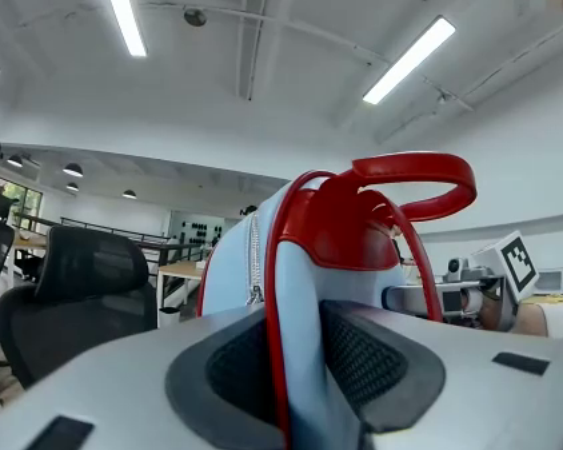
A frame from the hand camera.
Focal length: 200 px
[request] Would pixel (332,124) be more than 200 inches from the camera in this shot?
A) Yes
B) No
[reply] B) No
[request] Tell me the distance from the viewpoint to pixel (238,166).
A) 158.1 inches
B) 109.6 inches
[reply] B) 109.6 inches
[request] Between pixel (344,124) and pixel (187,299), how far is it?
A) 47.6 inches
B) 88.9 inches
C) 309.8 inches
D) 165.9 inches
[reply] D) 165.9 inches
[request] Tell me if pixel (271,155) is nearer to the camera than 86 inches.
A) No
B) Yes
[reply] A) No
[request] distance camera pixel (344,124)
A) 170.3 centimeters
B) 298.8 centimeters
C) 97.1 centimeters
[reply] B) 298.8 centimeters
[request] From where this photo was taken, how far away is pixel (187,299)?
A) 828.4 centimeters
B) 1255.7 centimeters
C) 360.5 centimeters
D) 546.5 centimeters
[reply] C) 360.5 centimeters
